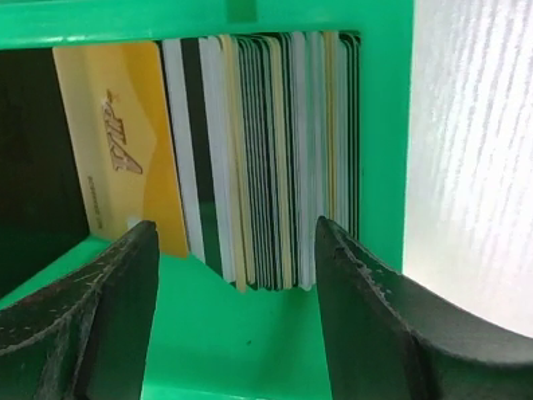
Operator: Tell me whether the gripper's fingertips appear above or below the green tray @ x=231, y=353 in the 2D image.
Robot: above
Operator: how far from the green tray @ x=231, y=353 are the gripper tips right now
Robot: 4.2 cm
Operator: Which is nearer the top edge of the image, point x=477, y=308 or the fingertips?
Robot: the fingertips
